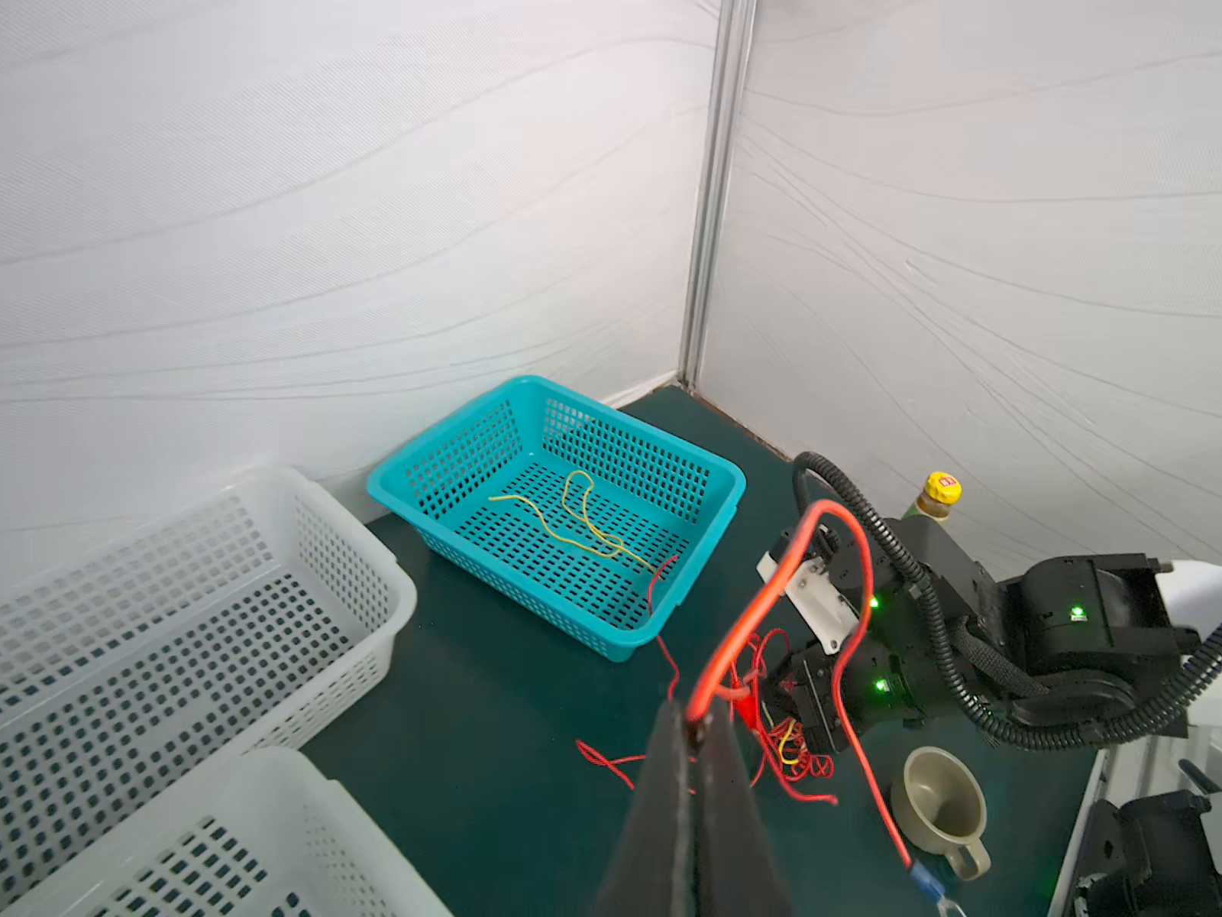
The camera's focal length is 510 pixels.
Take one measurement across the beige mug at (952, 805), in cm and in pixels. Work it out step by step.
Actual size ~ 7.1 cm
Edges: (921, 849), (973, 777)
Apparent size = sqrt((973 - 921)**2 + (849 - 777)**2) = 89 px
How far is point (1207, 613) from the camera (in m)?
0.251
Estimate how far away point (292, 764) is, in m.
0.342
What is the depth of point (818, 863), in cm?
42.2
